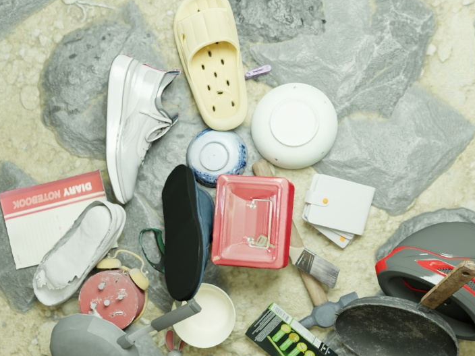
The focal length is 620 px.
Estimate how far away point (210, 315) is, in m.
1.092
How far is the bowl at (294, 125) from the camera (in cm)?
107.7
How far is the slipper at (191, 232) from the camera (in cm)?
106.7
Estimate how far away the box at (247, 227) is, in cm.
106.2
